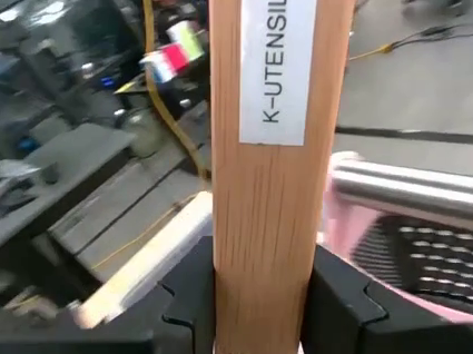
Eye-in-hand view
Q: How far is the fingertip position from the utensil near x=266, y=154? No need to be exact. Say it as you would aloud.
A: five centimetres
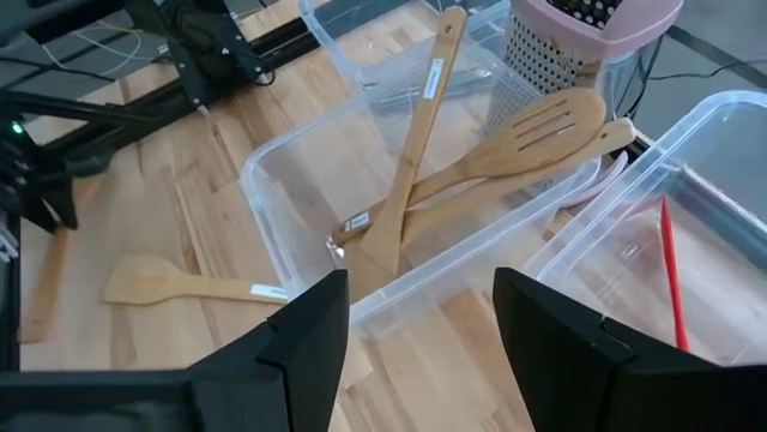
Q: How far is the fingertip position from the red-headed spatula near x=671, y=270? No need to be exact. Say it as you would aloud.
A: thirty-six centimetres
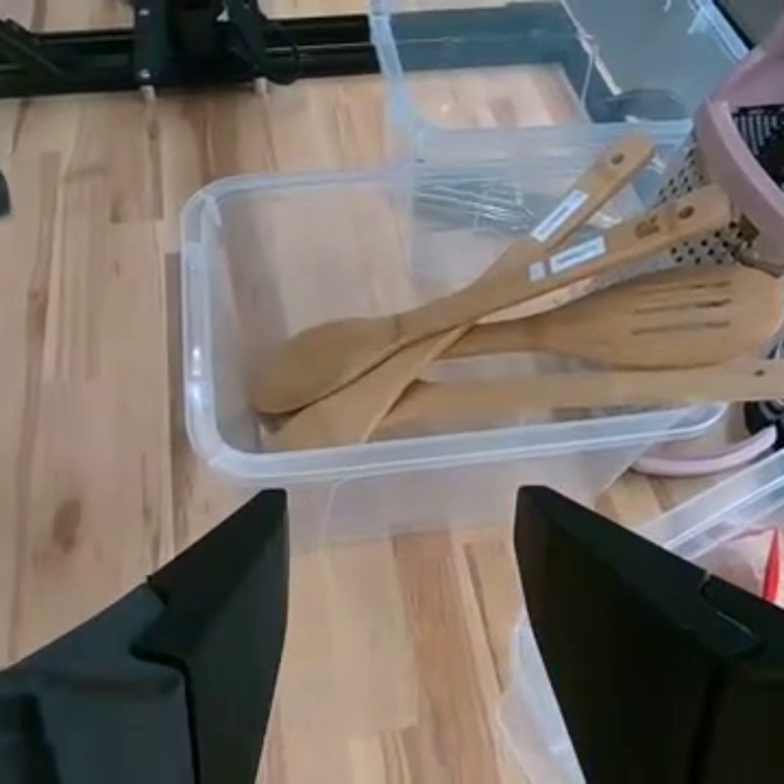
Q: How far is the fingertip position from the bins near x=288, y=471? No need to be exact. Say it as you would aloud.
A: nineteen centimetres
